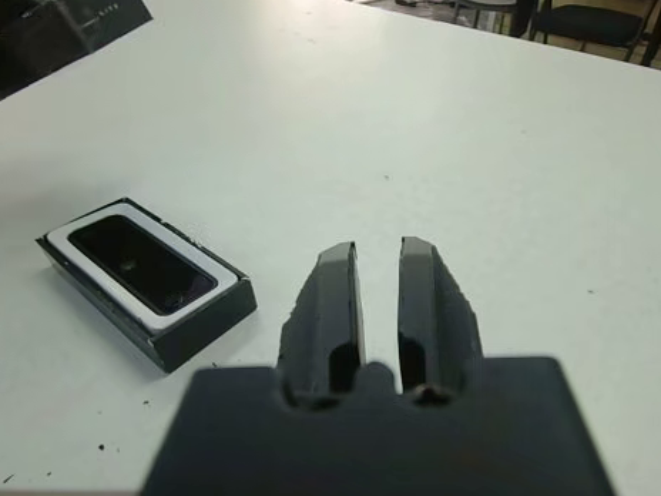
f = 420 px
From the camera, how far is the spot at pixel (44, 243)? about 228 mm
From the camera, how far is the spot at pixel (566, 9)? about 1923 mm
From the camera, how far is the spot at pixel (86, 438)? about 171 mm
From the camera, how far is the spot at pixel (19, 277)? about 247 mm
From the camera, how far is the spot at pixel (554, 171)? about 297 mm
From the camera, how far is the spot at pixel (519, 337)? about 188 mm
